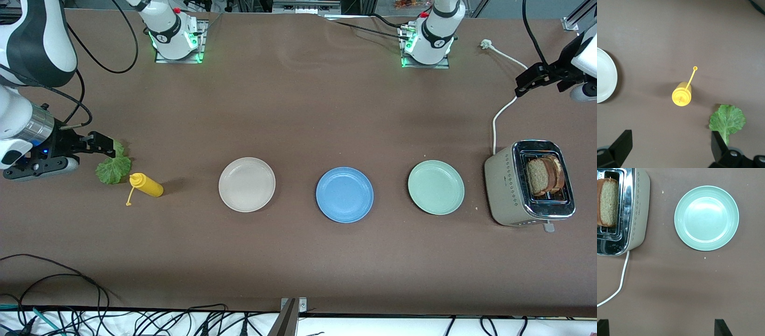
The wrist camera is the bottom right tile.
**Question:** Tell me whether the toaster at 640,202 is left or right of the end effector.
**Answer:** left

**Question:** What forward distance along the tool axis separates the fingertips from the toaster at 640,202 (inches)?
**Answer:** 12.7in

